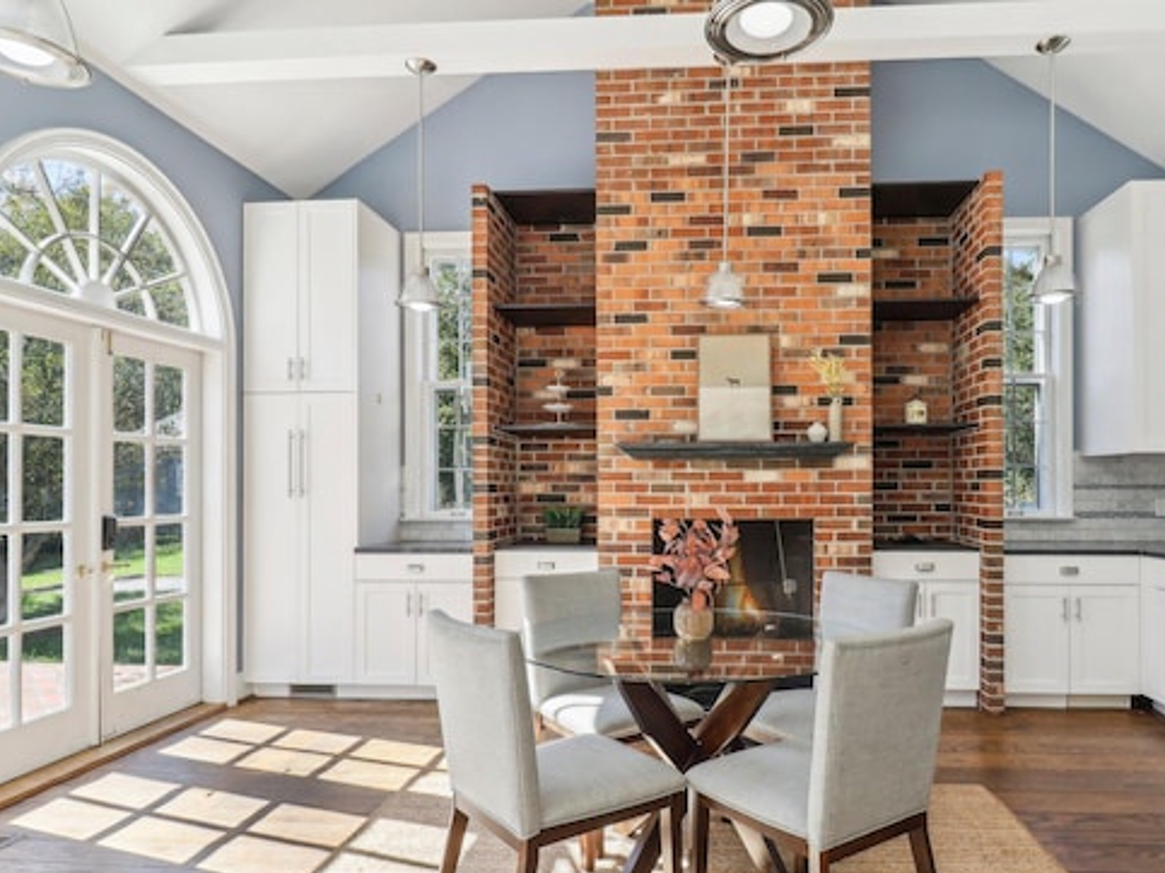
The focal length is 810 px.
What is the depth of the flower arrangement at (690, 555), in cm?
249.6
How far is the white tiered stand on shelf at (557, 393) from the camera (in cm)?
495.7
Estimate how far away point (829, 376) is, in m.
4.336
